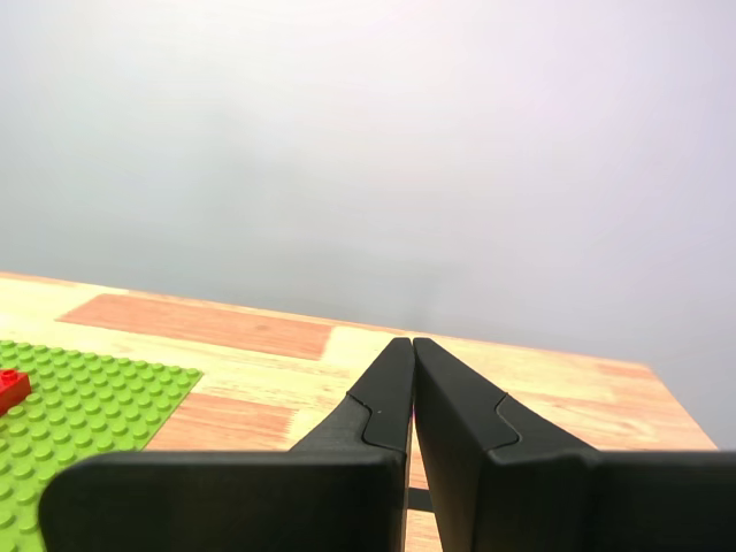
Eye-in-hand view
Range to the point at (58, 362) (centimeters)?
40.4
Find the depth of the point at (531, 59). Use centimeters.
87.1
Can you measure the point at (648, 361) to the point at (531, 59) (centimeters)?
73.4
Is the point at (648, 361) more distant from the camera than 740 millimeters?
Yes.
